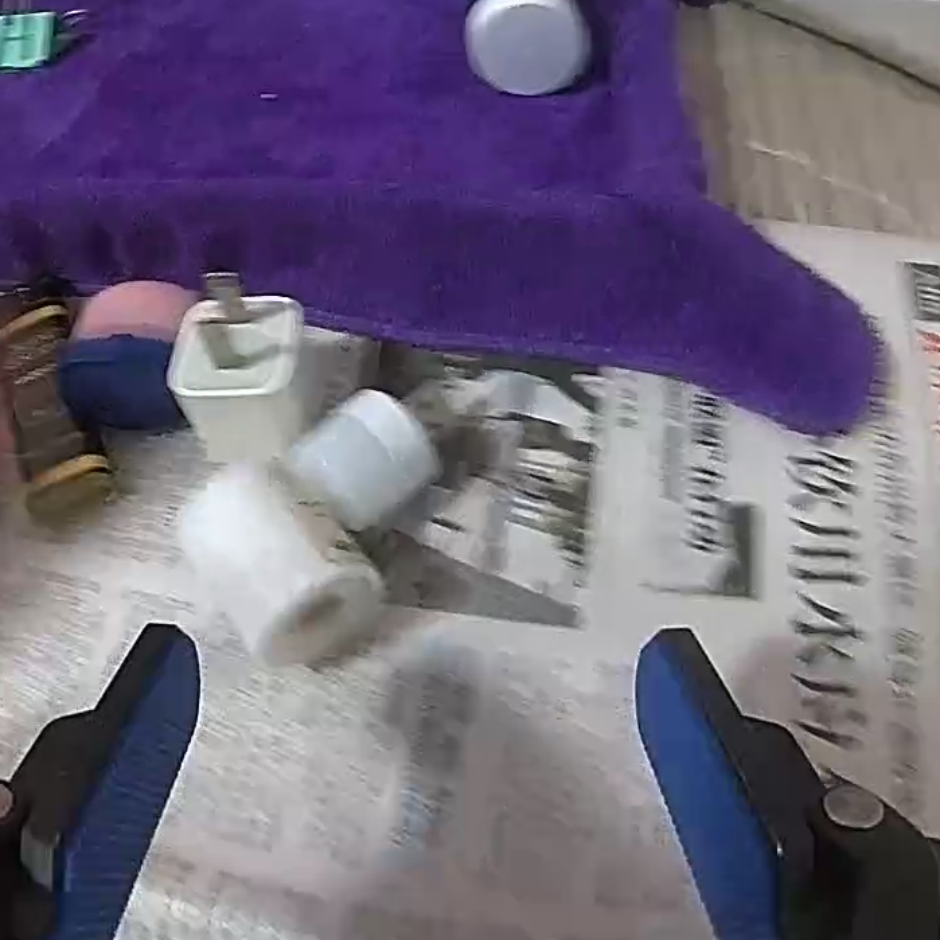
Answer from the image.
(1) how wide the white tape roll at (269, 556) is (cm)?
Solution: 2.6 cm
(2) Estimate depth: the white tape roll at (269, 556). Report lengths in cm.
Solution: 14.5 cm
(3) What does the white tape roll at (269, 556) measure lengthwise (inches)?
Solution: 1.6 in
